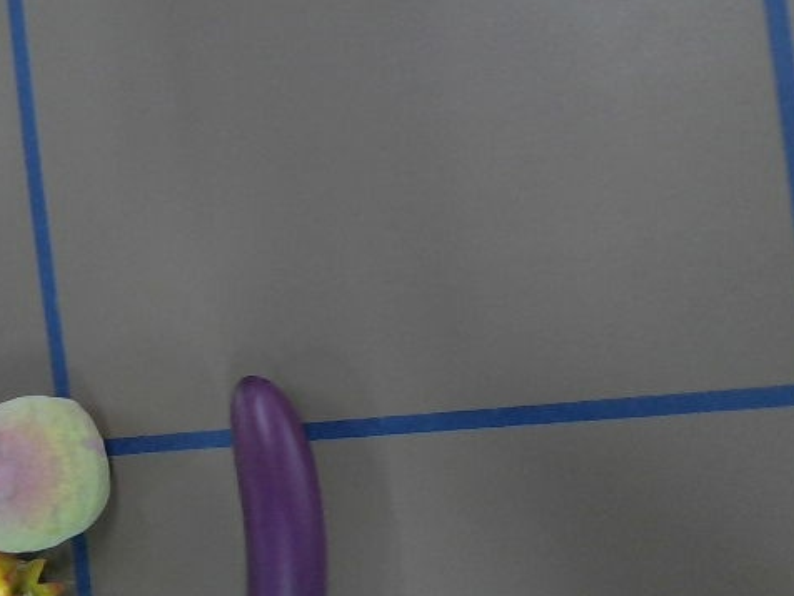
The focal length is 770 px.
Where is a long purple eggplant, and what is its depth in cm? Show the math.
Position in the image: (272, 453)
Edges: (248, 543), (324, 539)
Size in pixels = √((324 − 248)² + (543 − 539)²) = 76 px
Physical size ≈ 3.8 cm
Depth = focal length × physical size / size in pixels = 770 × 3.8 / 76 = 38.5 cm
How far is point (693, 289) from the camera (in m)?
0.367
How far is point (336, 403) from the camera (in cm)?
40.7
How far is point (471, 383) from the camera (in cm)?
39.1
